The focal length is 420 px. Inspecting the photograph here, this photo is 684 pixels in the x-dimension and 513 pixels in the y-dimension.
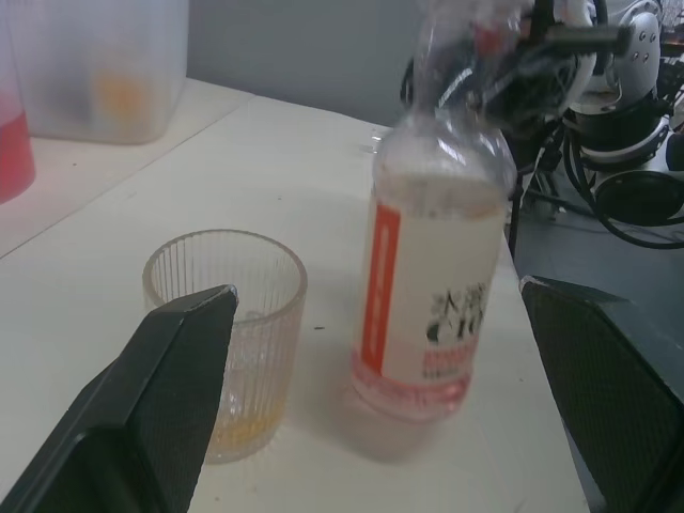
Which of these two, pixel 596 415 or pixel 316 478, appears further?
pixel 316 478

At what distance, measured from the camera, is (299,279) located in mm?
187

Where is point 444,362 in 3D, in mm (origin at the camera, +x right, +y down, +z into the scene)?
(48, 50, 198)

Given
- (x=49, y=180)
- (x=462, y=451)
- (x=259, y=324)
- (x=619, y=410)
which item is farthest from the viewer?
(x=49, y=180)

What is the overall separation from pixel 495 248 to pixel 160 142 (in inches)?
17.38

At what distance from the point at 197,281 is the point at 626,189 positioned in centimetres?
32.7

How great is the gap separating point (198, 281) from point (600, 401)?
0.562ft

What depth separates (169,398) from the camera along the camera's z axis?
0.215 ft

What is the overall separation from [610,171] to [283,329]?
0.300 metres

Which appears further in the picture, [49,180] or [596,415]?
[49,180]

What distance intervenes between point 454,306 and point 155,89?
42.6 cm

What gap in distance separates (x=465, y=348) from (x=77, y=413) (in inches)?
6.83

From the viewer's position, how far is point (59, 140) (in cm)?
45.4

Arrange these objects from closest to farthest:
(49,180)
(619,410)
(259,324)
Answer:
(619,410) < (259,324) < (49,180)

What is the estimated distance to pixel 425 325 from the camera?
0.622 feet

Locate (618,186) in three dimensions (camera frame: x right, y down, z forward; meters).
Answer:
(0.219, -0.055, 0.331)

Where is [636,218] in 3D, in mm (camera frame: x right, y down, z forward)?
(235, -30, 333)

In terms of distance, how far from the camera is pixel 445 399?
20.6cm

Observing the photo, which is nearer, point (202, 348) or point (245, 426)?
point (202, 348)

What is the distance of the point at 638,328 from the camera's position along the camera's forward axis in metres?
0.068

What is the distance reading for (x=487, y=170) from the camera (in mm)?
177

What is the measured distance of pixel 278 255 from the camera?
0.679 ft

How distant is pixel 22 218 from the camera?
0.340 m
